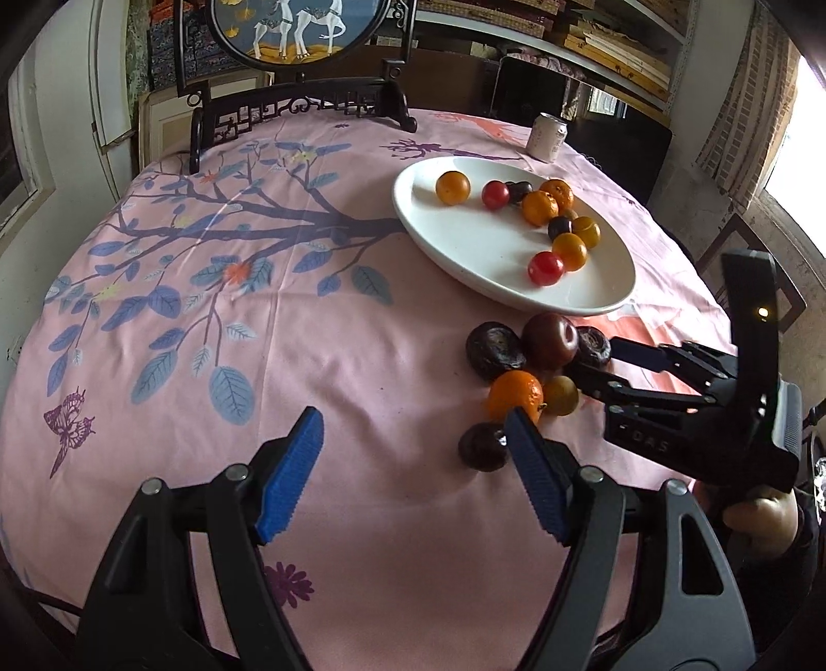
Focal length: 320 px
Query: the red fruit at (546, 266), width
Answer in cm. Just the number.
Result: 2.9
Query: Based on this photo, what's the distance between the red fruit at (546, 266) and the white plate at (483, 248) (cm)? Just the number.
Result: 6.2
